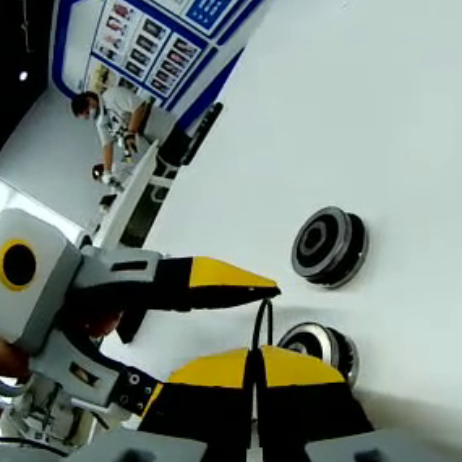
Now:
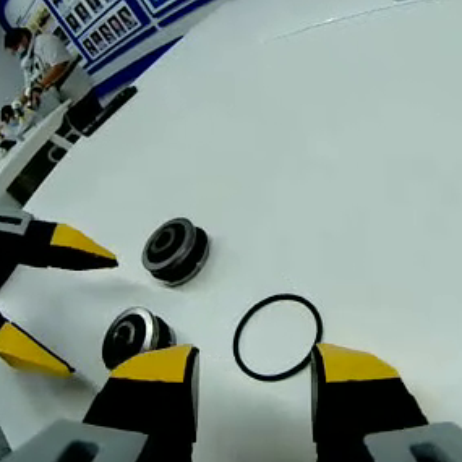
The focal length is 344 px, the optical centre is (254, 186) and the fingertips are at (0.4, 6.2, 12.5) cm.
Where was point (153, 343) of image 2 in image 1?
[334, 360]
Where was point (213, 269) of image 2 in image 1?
[379, 256]
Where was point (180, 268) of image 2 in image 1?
[341, 265]
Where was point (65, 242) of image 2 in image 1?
[210, 280]
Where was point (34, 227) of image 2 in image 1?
[165, 268]
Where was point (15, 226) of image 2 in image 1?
[140, 271]
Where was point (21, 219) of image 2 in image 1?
[147, 261]
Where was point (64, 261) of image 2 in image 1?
[211, 301]
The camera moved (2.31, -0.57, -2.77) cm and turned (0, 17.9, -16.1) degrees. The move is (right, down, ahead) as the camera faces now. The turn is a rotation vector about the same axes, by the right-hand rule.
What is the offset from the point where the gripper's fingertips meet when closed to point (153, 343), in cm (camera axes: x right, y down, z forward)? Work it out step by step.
In image 1: (334, 360)
Lens distortion: too large to triangulate
Depth ≈ 15.6 cm
Right of the camera ≈ -5.1 cm
Down from the camera ≈ 8.0 cm
Offset = (right, down, depth) − fingertips = (-5.1, 8.0, 15.6) − (0.4, 6.2, 12.5) = (-5.5, 1.8, 3.1) cm
Is that point where the fingertips would close? no
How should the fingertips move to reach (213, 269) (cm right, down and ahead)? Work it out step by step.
In image 1: (379, 256)
Lens distortion: too large to triangulate
Depth ≈ 19.9 cm
Right of the camera ≈ -2.5 cm
Down from the camera ≈ 5.0 cm
Offset = (right, down, depth) − fingertips = (-2.5, 5.0, 19.9) − (0.4, 6.2, 12.5) = (-2.9, -1.2, 7.4) cm
Is that point where the fingertips would close? no
